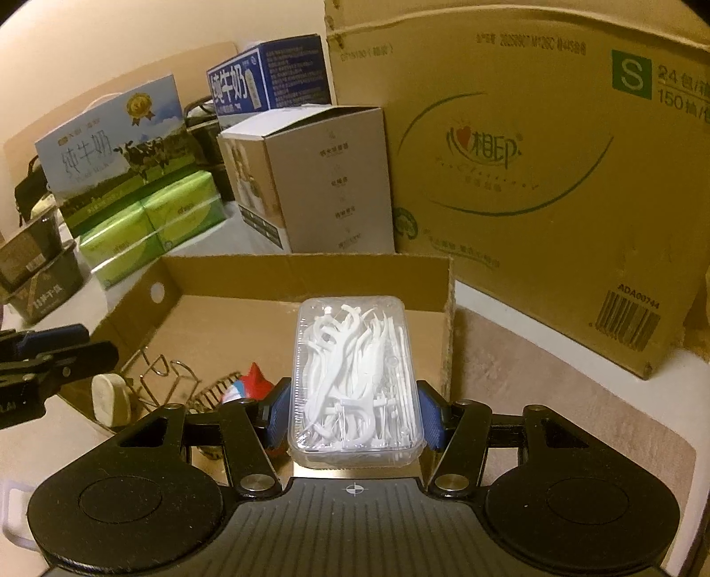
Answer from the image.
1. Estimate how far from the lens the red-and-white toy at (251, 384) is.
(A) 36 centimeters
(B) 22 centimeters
(B)
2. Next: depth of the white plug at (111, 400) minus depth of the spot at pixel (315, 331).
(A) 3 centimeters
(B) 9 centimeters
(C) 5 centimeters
(B)
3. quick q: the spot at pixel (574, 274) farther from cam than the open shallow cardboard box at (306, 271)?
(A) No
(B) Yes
(A)
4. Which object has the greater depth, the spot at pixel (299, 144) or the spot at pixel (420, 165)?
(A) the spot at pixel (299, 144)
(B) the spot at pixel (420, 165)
(B)
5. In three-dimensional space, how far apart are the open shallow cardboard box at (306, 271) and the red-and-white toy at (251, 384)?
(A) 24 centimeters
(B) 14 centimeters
(B)
